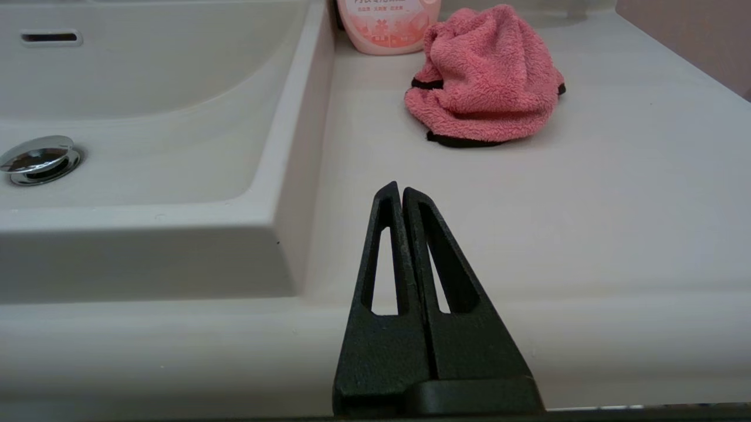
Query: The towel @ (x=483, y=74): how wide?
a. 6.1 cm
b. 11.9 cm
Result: b.
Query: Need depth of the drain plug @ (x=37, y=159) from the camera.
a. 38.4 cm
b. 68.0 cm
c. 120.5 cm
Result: a.
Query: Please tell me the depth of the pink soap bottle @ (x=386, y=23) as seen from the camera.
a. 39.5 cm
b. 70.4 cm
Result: a.
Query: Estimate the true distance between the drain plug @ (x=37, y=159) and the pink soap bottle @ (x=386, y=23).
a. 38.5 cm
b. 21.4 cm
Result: a.
